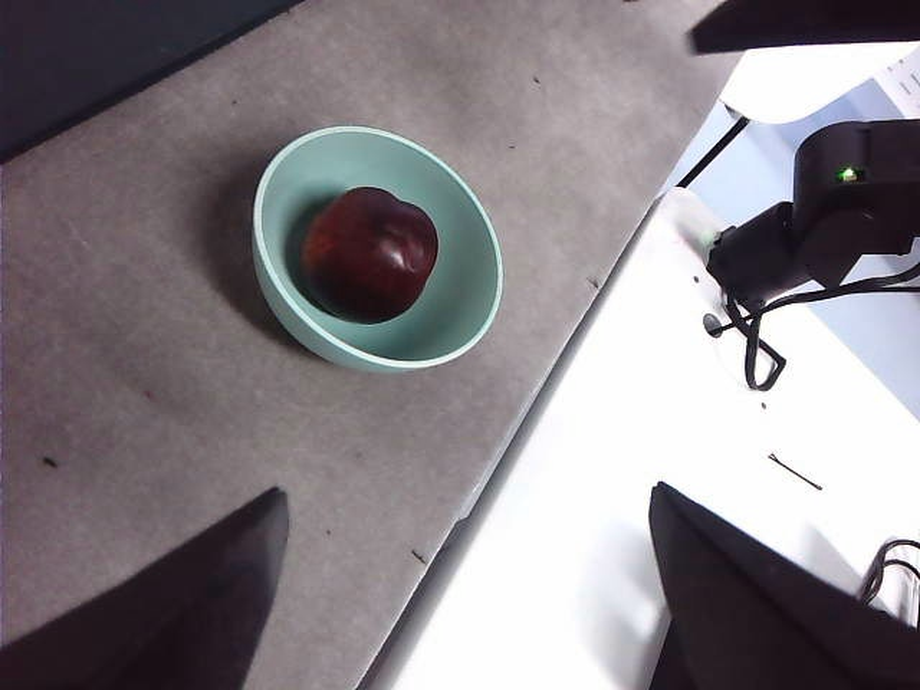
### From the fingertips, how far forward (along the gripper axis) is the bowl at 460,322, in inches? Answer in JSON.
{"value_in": 8}

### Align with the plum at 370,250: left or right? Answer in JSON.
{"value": "left"}

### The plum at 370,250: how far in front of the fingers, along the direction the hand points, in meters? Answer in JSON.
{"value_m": 0.18}

